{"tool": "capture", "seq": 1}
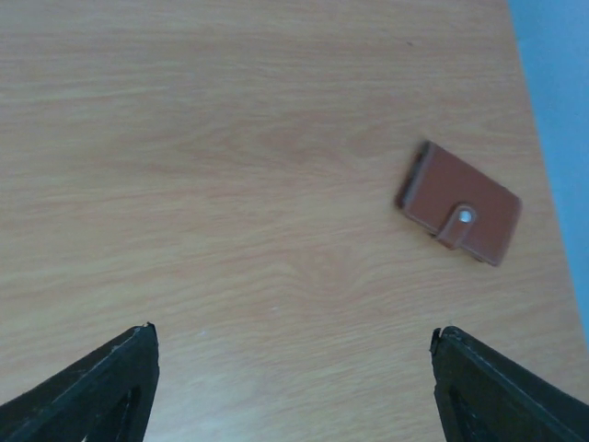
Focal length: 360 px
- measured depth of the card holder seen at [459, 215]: 0.312 m
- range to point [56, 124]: 0.270 m
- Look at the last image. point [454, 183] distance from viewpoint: 0.319 m
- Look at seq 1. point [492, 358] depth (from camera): 0.071 m
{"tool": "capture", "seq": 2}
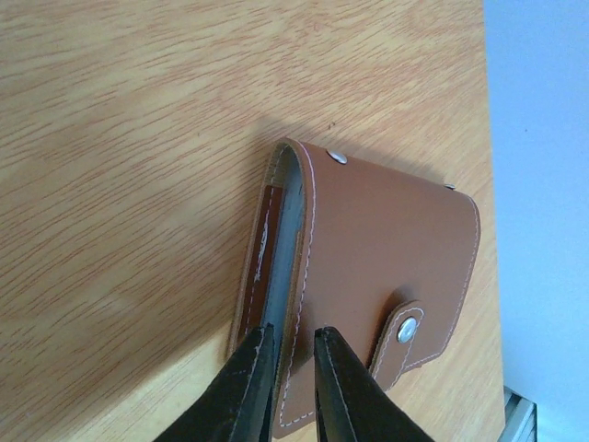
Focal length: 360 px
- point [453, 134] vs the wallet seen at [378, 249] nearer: the wallet seen at [378, 249]
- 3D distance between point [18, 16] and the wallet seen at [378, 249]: 0.099 m
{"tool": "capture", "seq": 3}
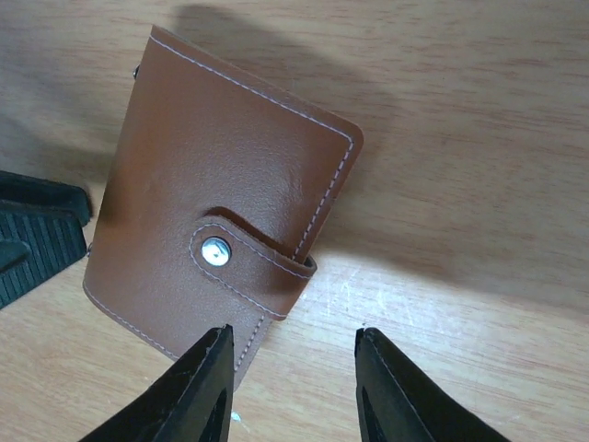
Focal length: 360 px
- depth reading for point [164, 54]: 0.104 m
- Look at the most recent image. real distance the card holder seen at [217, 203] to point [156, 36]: 0.051 m
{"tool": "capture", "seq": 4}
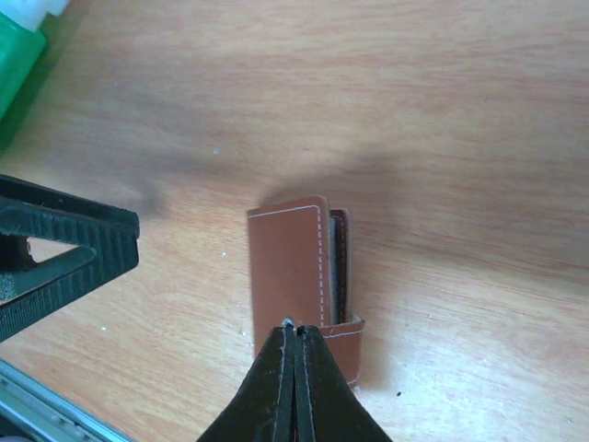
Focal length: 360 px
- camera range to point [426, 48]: 0.166 m
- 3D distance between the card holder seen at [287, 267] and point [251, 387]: 0.084 m
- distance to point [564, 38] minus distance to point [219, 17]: -0.069 m
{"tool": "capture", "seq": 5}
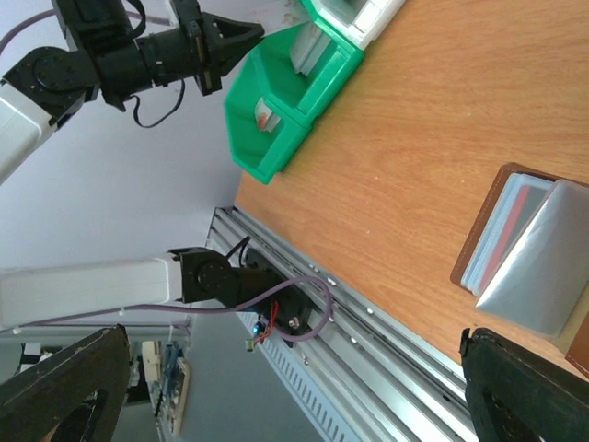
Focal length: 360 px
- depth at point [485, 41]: 0.314 m
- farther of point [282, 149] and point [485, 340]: point [282, 149]
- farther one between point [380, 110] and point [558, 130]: point [380, 110]
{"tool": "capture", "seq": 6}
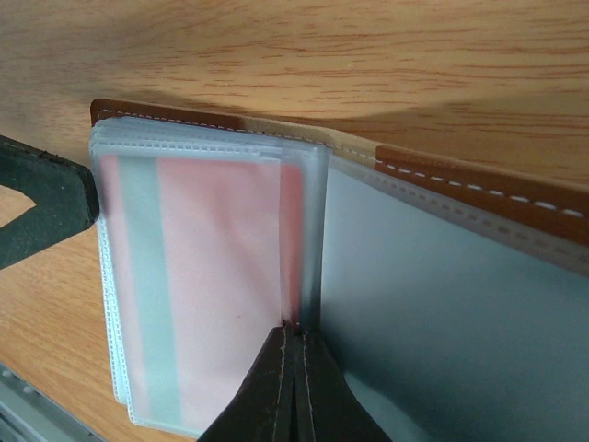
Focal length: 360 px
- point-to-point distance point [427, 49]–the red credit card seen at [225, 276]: 0.068 m
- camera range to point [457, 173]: 0.068 m
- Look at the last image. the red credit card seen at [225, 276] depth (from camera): 0.092 m
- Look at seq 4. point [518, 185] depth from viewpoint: 0.151 m
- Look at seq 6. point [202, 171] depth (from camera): 0.086 m
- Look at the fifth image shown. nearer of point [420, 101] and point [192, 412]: point [420, 101]
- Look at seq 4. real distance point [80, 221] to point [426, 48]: 0.164 m
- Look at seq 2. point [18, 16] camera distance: 0.063 m
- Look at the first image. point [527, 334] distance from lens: 0.335 m
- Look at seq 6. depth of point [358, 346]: 0.084 m
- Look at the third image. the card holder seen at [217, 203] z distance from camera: 0.110 m
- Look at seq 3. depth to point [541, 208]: 0.101 m
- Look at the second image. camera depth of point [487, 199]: 0.204 m
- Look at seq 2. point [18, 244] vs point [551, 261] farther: point [551, 261]
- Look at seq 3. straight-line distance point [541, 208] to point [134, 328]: 0.142 m
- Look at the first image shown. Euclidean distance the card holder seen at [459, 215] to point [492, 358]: 0.264 m
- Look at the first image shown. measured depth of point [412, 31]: 0.354 m
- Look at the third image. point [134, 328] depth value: 0.136 m
